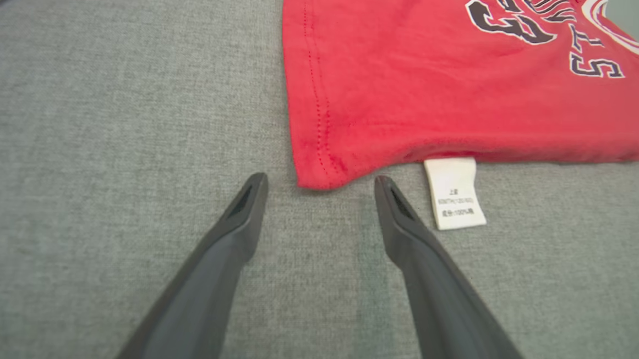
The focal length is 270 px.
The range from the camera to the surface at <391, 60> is 145 mm.
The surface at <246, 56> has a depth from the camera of 124 mm.
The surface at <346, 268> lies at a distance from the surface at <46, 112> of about 123 mm.
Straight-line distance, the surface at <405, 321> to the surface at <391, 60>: 126 mm.
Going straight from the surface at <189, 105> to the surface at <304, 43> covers 64 mm.
